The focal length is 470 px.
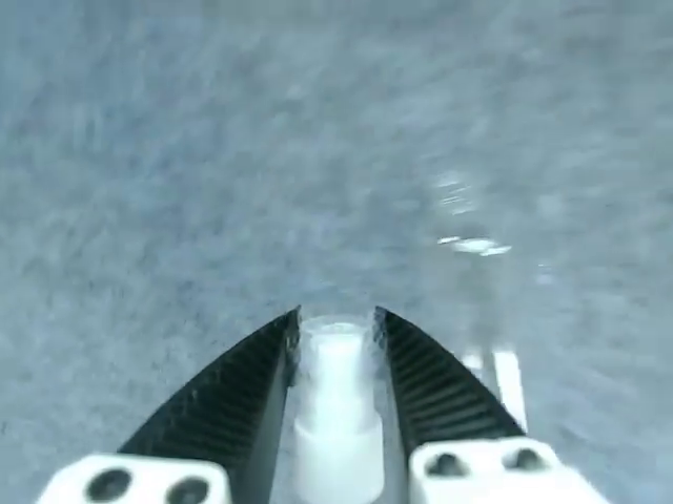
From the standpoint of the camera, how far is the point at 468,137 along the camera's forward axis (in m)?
0.194

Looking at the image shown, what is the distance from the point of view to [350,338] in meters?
0.124

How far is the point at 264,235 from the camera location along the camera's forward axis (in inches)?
8.54

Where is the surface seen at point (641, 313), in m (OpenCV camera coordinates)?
(0.131, 0.027, 0.203)

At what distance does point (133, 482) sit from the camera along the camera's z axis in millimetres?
72

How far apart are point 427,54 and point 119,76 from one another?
0.131 metres

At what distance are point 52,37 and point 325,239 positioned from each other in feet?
0.482

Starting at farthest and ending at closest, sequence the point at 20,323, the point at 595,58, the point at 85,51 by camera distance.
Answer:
the point at 20,323 > the point at 85,51 > the point at 595,58

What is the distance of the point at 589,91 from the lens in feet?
0.602

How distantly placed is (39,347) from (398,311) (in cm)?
18.9

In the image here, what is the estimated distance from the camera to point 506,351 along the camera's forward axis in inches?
8.52

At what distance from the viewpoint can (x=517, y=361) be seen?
217 millimetres

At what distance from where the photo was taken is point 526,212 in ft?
0.652

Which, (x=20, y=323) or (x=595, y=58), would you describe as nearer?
(x=595, y=58)

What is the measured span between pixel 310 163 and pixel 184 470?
15.0 centimetres

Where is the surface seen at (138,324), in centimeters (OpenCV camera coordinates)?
(-9.9, 3.7, 23.9)

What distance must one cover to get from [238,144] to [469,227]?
0.106 metres

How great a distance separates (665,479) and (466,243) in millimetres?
151

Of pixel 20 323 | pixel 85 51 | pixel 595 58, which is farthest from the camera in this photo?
pixel 20 323

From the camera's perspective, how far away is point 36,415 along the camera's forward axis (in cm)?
26.5

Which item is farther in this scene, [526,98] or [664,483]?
[664,483]

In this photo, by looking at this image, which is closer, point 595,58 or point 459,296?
point 595,58

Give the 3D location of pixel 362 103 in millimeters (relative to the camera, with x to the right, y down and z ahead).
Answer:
(11, -61, 196)
